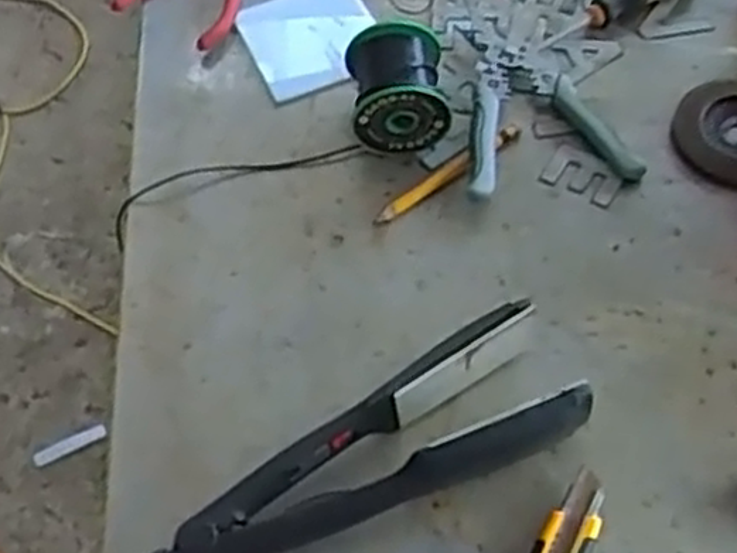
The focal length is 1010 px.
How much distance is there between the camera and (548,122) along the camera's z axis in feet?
2.476

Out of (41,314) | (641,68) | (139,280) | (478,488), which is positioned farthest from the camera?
(41,314)

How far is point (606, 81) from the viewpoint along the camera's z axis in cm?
78.0

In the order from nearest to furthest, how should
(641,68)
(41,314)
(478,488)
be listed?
(478,488) → (641,68) → (41,314)

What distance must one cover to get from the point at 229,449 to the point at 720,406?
1.006 ft

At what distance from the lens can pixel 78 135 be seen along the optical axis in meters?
1.771

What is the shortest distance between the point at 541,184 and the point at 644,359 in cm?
15.1

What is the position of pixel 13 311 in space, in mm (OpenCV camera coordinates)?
(-548, 54, 1583)

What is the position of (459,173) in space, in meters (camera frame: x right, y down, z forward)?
(0.066, -0.075, 0.734)

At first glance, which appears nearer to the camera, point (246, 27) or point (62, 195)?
point (246, 27)

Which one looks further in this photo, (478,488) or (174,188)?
(174,188)

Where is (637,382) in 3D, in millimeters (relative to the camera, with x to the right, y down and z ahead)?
(170, 67, 641)

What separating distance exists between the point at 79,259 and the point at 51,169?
0.216 metres

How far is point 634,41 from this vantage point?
31.64 inches

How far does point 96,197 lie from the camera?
5.518 ft

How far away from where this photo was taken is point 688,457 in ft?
2.012

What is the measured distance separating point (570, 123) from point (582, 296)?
0.153 metres

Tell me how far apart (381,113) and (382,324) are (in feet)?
0.493

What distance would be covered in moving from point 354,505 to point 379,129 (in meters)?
0.275

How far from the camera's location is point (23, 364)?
152.4cm

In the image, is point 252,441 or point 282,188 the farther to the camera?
point 282,188

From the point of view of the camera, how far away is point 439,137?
0.737 meters

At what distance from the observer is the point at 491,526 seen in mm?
594
